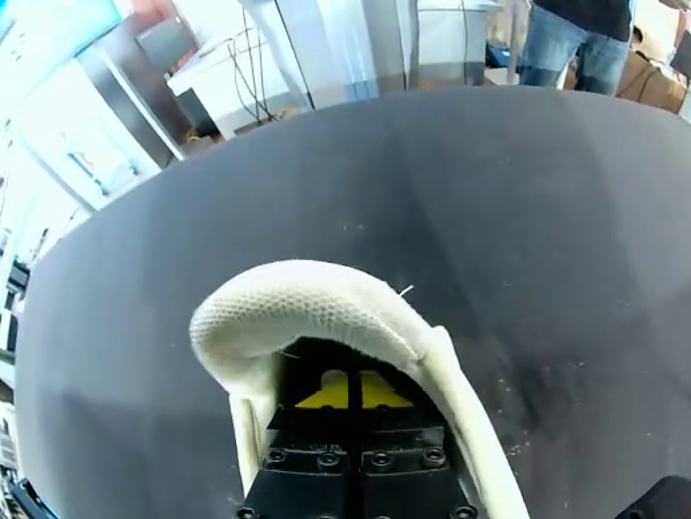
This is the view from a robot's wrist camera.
<question>Would you say the surface at [435, 170] lies more than 110 millimetres from where the camera is? Return a boolean.</question>
<answer>true</answer>
<question>what is distance of the surface at [347, 142] to the camera
Answer in a sentence.</question>
<answer>That's 249 millimetres.</answer>
<question>How long would a straight line from the surface at [450, 390] to the surface at [196, 304] be? Tell me briefly.</question>
<answer>Best guess: 199 millimetres.</answer>
<question>Work out which of the surface at [196, 304] and the surface at [450, 390] is closer to the camera. Answer in a sentence.</question>
<answer>The surface at [450, 390] is nearer the lens.</answer>
